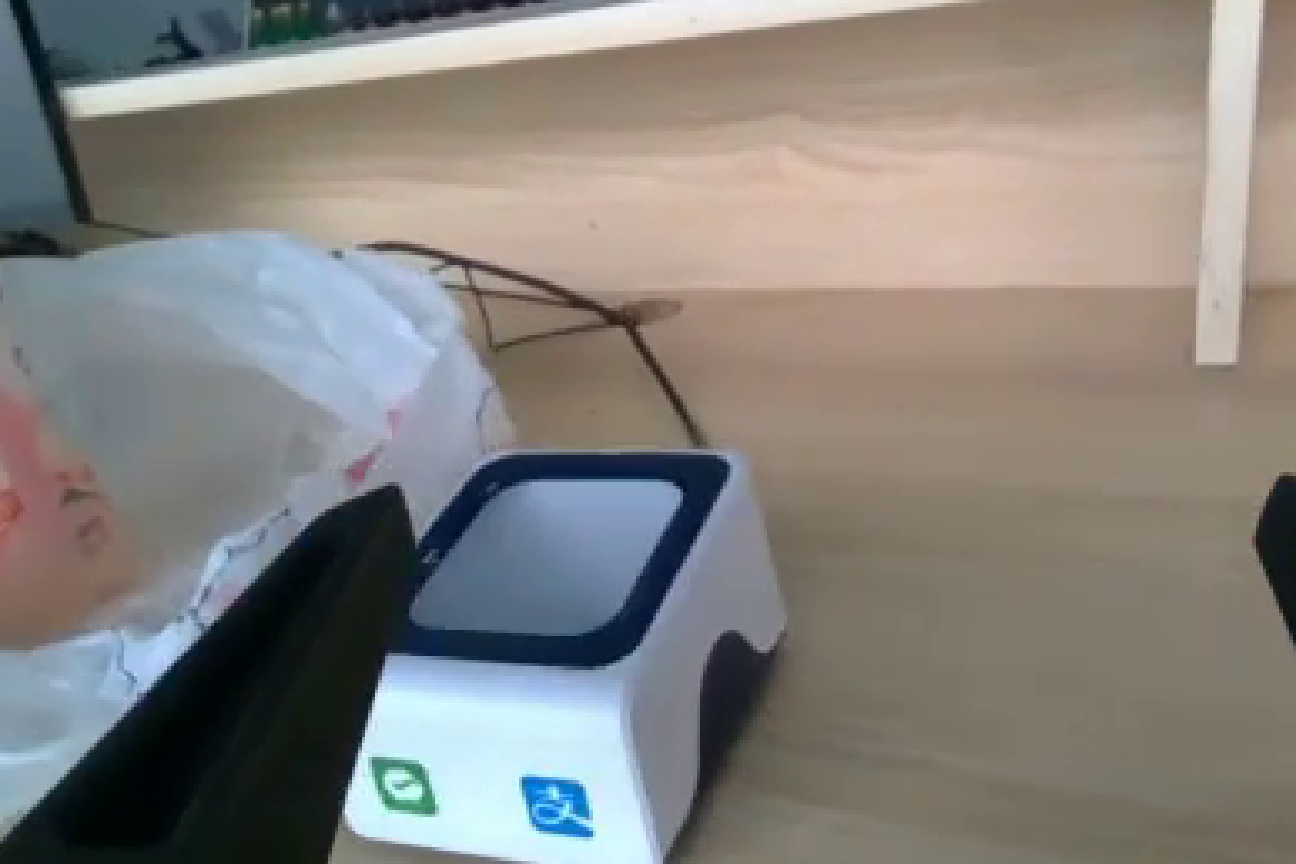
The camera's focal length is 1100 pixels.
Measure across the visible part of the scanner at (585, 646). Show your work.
Physical span ≈ 12.4 cm
Opposite edges: (522, 863), (642, 451)
Span in the image = √((642 - 522)² + (863 - 451)²) = 429 px
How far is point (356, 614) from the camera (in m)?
0.105
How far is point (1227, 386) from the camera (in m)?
0.469
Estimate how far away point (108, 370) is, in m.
0.489
